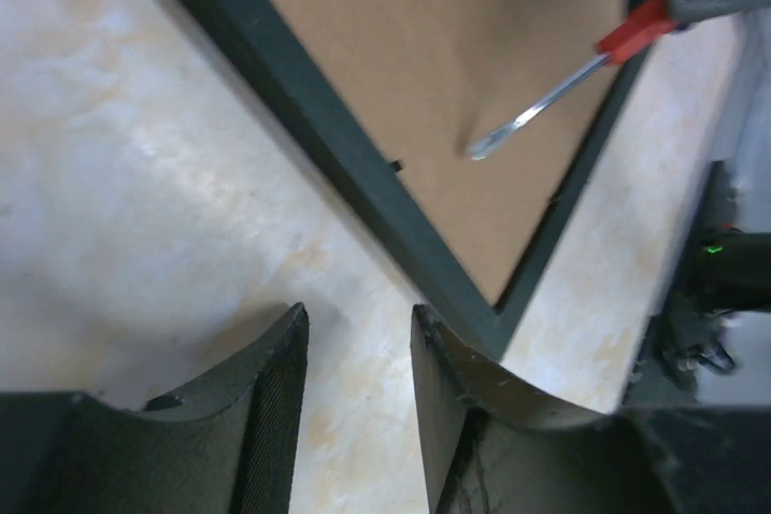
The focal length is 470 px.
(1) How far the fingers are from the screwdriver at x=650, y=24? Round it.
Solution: 14 cm
